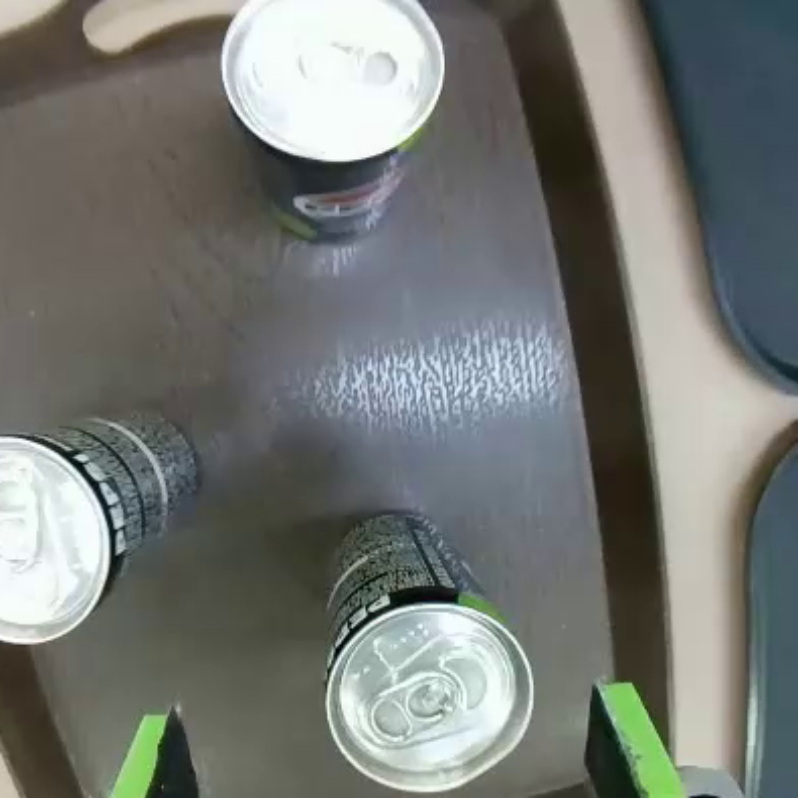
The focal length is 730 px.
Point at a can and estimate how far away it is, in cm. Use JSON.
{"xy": [427, 669], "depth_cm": 17.6}
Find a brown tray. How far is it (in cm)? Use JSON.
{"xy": [85, 259], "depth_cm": 26.7}
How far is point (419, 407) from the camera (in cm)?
28.3
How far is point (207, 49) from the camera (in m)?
0.25
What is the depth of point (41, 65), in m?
0.24
